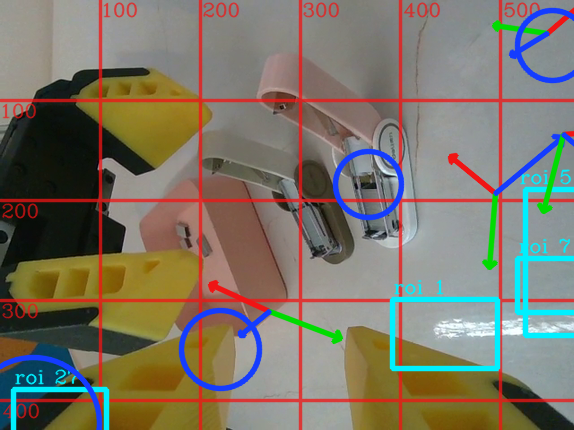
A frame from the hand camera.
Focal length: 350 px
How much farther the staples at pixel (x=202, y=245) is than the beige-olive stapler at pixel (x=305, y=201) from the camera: 0.155 metres.
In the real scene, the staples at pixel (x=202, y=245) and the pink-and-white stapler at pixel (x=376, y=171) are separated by 0.241 metres, point to point.
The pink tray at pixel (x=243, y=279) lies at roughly 0.255 metres from the camera.
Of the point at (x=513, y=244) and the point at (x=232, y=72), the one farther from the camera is the point at (x=232, y=72).
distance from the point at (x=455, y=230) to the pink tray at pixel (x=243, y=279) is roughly 0.148 metres
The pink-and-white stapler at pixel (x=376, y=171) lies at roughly 0.165 metres from the camera.
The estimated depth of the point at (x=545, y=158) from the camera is 0.130 metres.
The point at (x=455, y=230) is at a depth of 0.164 metres.
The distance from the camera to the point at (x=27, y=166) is 0.160 metres.
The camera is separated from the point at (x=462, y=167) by 0.154 metres.
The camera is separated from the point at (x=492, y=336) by 0.164 metres.
